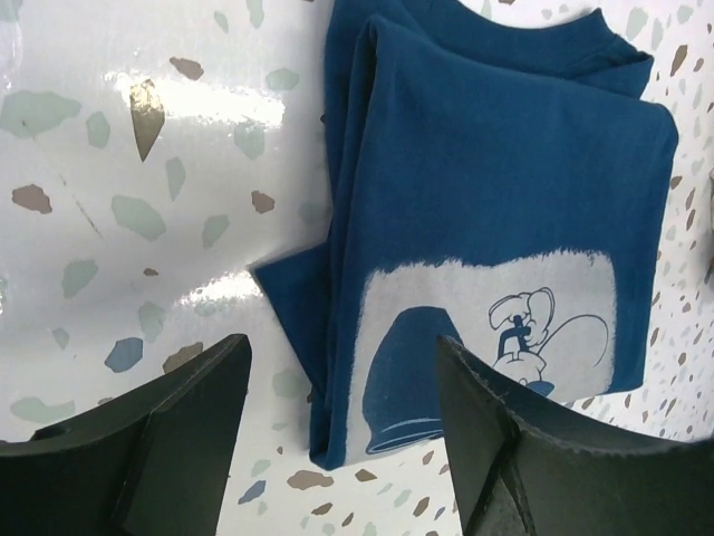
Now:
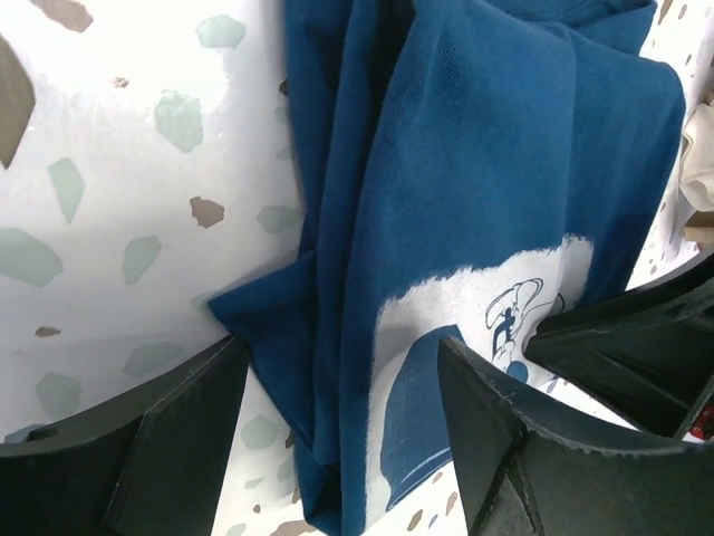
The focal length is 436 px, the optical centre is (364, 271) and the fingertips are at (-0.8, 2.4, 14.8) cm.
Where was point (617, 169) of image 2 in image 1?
[618, 189]
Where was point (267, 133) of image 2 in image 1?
[308, 150]
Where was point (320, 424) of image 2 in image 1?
[329, 377]
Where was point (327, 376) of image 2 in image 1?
[333, 335]
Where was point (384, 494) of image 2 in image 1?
[365, 435]
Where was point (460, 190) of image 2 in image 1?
[436, 190]
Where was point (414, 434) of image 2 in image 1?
[398, 394]
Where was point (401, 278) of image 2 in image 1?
[389, 256]
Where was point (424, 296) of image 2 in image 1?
[412, 276]
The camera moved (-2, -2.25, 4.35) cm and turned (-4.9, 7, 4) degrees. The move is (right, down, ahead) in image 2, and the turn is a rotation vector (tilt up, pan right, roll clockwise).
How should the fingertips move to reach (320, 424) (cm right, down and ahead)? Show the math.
Match in image 1: (329, 377)
Lens distortion: small
Without the rotation = (329, 377) rotated by (4.9, -7, -4) degrees = (282, 344)
Disparity in y = 344 - 424 = -80 px
Pixels from centre = 344 - 271 = 73 px
Depth = (focal length × move down - pixels from centre × move ahead) / disparity = (436 × (-2.25) - 73 × 4.35) / (-80) = (-981 - 317.55) / (-80) = -1298.55 / (-80) = 16.2 cm
Right of the camera = (x - centre x) × depth / focal length = (320 - 364) × 16.2 / 436 = -1.6 cm
Down from the camera = (y - centre y) × depth / focal length = (424 - 271) × 16.2 / 436 = 5.7 cm
From the fingertips = (right, down, depth) - fingertips = (-1.6, 5.7, 16.2) - (-0.8, 2.4, 14.8) = (-0.8, 3.3, 1.4) cm
Between the fingers? no
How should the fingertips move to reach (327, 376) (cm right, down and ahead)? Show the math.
Match in image 1: (333, 335)
Lens distortion: small
Without the rotation = (333, 335) rotated by (4.9, -7, -4) degrees = (283, 302)
Disparity in y = 302 - 376 = -74 px
Pixels from centre = 302 - 271 = 31 px
Depth = (focal length × move down - pixels from centre × move ahead) / disparity = (436 × (-2.25) - 31 × 4.35) / (-74) = (-981 - 134.85) / (-74) = -1115.85 / (-74) = 15.1 cm
Right of the camera = (x - centre x) × depth / focal length = (327 - 364) × 15.1 / 436 = -1.3 cm
Down from the camera = (y - centre y) × depth / focal length = (376 - 271) × 15.1 / 436 = 3.6 cm
From the fingertips = (right, down, depth) - fingertips = (-1.3, 3.6, 15.1) - (-0.8, 2.4, 14.8) = (-0.5, 1.2, 0.3) cm
Between the fingers? maybe
